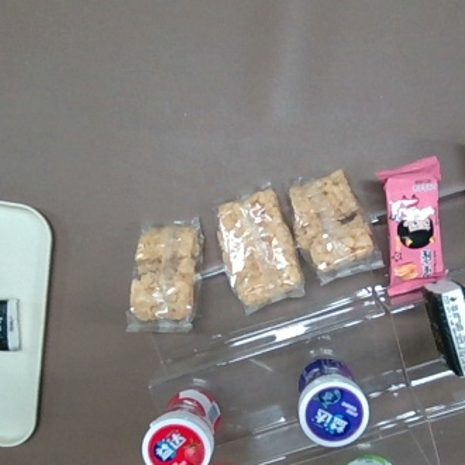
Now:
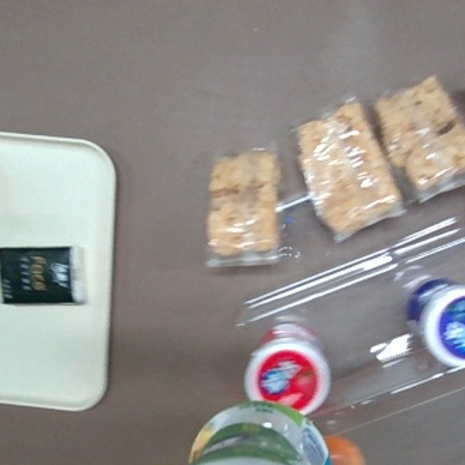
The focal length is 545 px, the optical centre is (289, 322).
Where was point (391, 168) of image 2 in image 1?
[295, 252]
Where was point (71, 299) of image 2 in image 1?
[5, 347]
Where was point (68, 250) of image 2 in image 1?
[5, 303]
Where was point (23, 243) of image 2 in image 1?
out of view
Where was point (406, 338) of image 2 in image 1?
hidden
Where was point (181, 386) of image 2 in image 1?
[105, 430]
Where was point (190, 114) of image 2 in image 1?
[123, 187]
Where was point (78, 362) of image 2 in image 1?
[11, 403]
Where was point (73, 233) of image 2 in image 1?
[12, 286]
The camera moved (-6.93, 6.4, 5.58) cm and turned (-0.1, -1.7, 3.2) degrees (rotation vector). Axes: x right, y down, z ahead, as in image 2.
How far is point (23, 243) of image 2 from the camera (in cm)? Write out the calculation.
Same point in image 1: out of view, so can't triangulate
Estimated depth ≈ 53.1 cm
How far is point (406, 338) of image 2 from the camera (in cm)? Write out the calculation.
Same point in image 1: hidden, so can't triangulate
Estimated depth ≈ 53.8 cm
